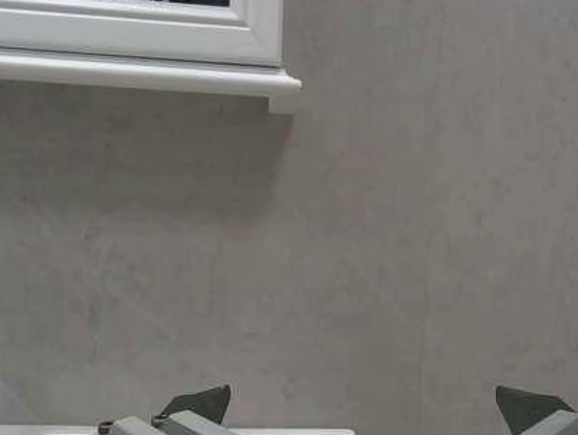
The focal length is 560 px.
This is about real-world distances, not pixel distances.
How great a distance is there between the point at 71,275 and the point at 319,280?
27.3 cm

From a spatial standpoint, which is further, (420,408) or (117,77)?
(420,408)

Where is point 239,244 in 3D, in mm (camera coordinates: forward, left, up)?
(634, 54, -30)

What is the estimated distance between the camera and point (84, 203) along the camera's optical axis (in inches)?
24.71

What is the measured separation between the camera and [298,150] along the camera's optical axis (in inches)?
24.69

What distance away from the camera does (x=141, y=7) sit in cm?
50.3

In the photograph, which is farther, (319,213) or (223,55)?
(319,213)

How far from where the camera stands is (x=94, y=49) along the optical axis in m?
0.505

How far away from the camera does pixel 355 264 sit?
2.086ft

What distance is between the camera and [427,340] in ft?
2.104

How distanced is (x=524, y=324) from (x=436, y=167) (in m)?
0.216

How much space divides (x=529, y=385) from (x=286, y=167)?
393 millimetres

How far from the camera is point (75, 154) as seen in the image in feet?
2.048

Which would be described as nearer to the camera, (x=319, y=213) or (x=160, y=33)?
(x=160, y=33)

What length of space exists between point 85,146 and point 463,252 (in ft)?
1.421

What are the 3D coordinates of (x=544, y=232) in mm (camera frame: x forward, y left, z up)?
(630, -297, -17)

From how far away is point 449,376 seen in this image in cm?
64.4

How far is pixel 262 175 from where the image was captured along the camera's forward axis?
2.065ft

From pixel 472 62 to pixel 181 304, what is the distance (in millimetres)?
420

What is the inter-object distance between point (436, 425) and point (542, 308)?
0.624 feet

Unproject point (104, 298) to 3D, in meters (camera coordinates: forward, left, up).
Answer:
(0.635, 0.204, -0.091)
